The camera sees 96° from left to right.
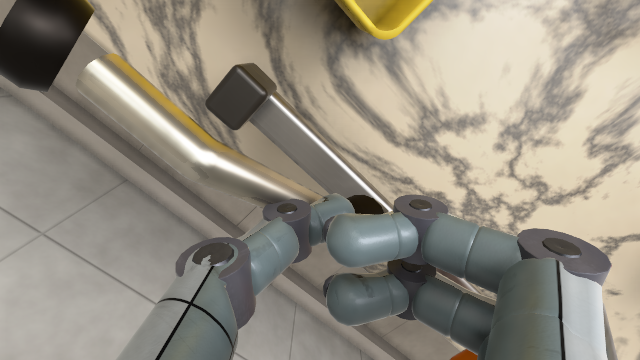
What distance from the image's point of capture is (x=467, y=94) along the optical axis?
233mm

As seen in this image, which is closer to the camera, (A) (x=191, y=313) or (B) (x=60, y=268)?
(A) (x=191, y=313)

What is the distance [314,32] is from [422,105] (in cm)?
10.3

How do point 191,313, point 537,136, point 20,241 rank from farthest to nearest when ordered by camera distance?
1. point 20,241
2. point 537,136
3. point 191,313

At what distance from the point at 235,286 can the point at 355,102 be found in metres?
0.192

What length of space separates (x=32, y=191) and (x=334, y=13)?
1.071 meters

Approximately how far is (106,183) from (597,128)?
1289mm

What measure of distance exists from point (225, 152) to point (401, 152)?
0.620ft

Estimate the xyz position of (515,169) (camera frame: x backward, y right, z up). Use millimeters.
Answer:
(-258, 174, 9)

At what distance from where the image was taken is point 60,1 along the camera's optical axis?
7.2 centimetres

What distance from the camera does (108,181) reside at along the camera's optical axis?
105.9 cm

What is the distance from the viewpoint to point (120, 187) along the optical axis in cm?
108.0

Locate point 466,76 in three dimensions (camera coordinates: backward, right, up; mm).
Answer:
(-228, 115, 81)

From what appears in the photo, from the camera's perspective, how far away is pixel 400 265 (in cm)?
9.8

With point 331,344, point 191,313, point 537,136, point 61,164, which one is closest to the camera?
point 191,313

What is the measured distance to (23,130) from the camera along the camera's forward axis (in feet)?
3.119

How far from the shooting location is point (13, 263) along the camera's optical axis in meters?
0.702

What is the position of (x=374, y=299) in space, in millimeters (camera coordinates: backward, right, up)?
(-89, 17, -37)

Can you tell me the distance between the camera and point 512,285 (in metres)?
0.061

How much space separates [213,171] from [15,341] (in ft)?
2.886

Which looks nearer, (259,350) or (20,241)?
(20,241)

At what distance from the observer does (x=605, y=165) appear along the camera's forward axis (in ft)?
0.837

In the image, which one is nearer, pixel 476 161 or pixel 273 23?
pixel 273 23
